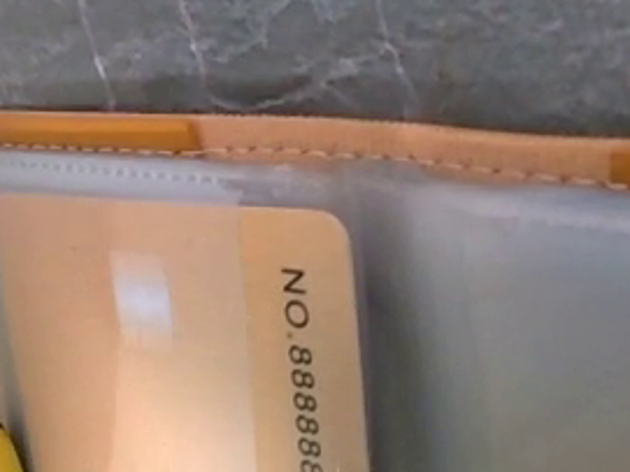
For my depth test, please say which of the spot at (5, 17) and the spot at (315, 91) is the farther object. Reply in plain English.
The spot at (5, 17) is further.
Checking: how far is the spot at (480, 361) from the card near (129, 391)? In mm, please. Reply in plain English.
My estimate is 45 millimetres.
Compute the depth of the card near (129, 391) in camera coordinates. In mm, please. Reply in plain English.
It's about 105 millimetres away.
How far from the camera would you say the spot at (12, 173) is? In mm, please. Reply in plain English.
Around 110 millimetres.
